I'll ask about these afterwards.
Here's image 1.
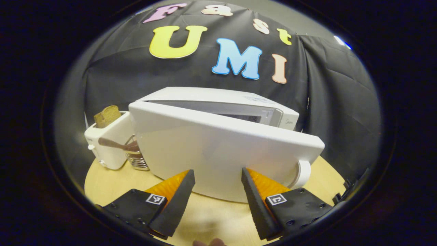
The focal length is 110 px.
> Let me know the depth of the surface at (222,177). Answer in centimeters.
18.5cm.
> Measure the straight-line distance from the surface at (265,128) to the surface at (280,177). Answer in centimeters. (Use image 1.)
11.0cm.
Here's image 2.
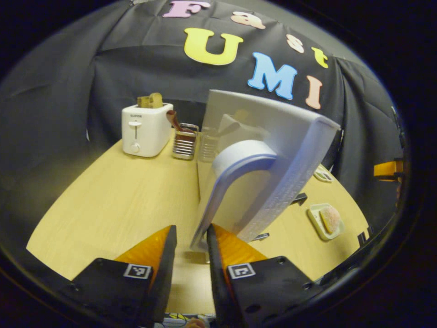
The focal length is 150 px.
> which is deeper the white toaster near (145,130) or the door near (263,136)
The white toaster.
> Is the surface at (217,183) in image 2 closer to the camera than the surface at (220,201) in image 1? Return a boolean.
True
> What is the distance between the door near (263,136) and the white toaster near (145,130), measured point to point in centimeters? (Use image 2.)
37.9cm.
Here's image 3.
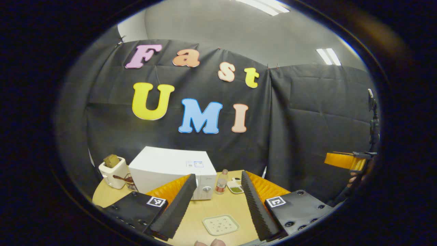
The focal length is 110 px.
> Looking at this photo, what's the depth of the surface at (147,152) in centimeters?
56.3cm.
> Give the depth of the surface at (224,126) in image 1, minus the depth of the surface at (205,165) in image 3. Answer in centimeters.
-43.5cm.
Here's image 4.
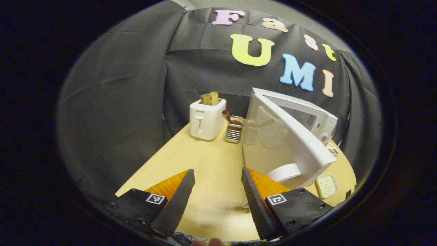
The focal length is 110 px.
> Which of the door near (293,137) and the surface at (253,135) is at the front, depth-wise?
The door near (293,137).
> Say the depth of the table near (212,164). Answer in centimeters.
38.9cm.
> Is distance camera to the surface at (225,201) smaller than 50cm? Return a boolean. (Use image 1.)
True
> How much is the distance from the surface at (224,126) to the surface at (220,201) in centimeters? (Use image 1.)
28.3cm.
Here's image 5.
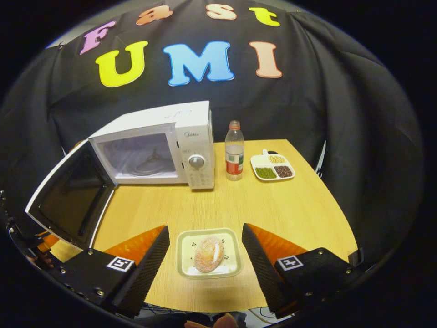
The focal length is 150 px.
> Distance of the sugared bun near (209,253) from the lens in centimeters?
24.5cm.
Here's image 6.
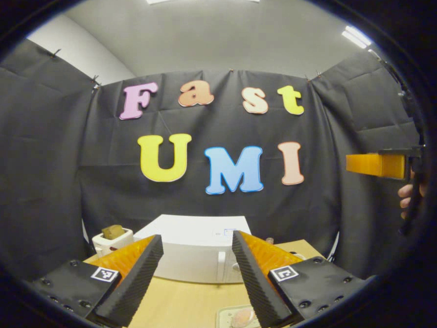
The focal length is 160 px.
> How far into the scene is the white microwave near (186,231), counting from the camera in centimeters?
56.8cm.
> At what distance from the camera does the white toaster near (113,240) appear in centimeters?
52.4cm.
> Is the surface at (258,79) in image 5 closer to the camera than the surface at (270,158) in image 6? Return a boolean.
True
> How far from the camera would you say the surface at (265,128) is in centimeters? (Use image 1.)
13.7cm.
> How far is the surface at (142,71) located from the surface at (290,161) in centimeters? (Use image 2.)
85.7cm.
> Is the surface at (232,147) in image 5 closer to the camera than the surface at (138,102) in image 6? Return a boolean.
True
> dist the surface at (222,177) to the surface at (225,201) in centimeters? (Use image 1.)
16.4cm.
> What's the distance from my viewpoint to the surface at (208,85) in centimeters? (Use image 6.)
107.2cm.
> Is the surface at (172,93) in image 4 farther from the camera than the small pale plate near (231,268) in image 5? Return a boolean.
True
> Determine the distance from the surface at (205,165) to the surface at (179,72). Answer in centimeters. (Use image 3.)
87.4cm.
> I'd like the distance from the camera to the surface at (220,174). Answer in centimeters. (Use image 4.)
34.5cm.
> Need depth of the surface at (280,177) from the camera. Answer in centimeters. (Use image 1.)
14.9cm.
